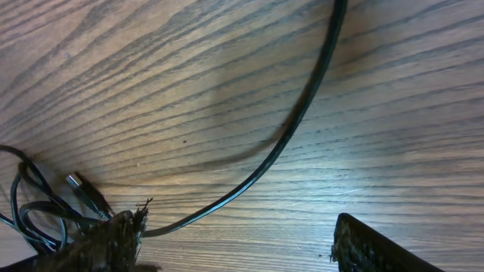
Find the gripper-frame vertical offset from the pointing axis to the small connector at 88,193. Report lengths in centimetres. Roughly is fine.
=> down by 7
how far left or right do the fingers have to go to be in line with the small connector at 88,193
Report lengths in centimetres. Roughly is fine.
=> left by 14
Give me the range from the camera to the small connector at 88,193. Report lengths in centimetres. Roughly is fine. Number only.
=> 22
